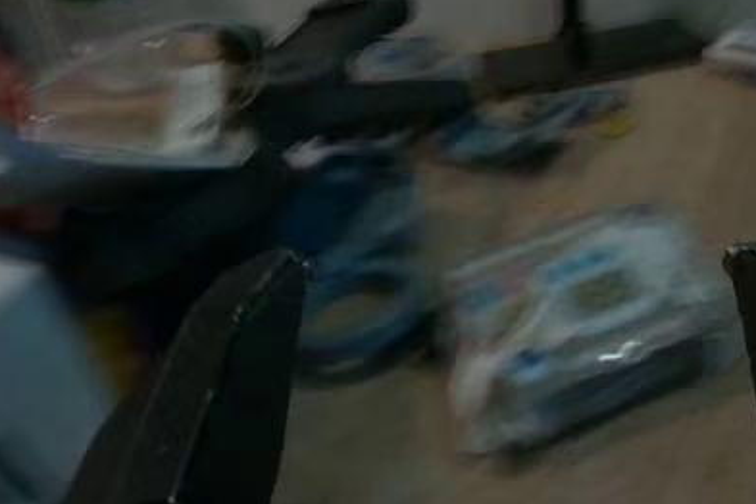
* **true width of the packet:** 71 millimetres
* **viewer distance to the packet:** 280 millimetres
